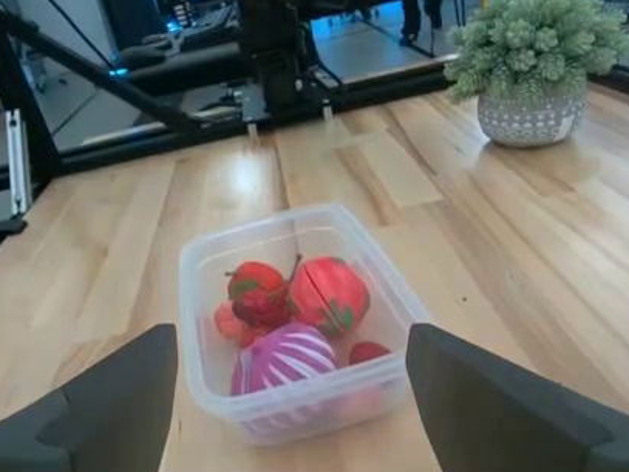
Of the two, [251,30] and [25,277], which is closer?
[25,277]

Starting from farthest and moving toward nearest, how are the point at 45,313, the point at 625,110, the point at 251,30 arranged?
the point at 251,30
the point at 625,110
the point at 45,313

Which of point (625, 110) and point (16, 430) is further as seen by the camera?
point (625, 110)

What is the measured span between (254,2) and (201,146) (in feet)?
0.653

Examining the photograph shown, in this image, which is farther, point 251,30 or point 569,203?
point 251,30

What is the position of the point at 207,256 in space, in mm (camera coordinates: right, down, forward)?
(-77, 14, 353)

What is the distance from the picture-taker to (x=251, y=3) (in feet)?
2.040

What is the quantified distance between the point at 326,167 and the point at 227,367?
308mm

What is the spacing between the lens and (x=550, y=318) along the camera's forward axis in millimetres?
313

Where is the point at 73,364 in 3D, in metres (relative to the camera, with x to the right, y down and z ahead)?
(-0.172, 0.091, 0.336)

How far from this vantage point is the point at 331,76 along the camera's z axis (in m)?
0.730

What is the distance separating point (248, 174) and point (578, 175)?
1.074ft

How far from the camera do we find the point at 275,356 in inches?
9.52

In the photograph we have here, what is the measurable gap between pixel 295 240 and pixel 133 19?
4.783 m

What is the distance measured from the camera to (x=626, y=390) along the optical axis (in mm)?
261

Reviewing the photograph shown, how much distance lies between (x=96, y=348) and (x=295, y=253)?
0.162 m

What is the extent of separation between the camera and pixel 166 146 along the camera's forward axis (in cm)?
71.1

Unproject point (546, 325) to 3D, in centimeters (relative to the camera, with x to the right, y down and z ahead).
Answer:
(13.3, 5.2, 30.7)

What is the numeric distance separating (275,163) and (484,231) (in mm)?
278

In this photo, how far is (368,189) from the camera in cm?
50.0

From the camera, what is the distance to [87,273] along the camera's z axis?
44.6 centimetres

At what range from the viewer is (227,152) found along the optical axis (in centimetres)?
66.4

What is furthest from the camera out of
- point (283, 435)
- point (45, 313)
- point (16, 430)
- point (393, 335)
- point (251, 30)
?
point (251, 30)
